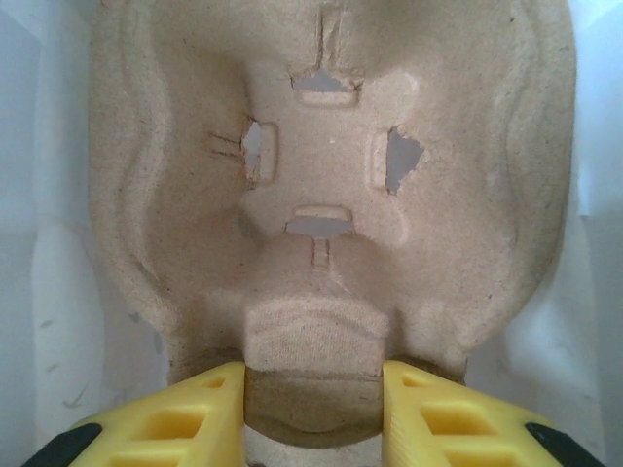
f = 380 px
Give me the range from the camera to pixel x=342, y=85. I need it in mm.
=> Somewhere near 109 millimeters.
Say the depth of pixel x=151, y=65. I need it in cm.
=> The camera is 8.1 centimeters from pixel x=151, y=65.
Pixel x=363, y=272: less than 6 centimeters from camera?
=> Nope
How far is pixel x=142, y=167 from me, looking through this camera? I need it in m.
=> I'd estimate 0.083 meters.
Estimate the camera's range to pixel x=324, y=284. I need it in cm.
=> Maybe 9.1 centimeters.
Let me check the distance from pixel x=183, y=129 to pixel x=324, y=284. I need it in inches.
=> Close to 1.9 inches.
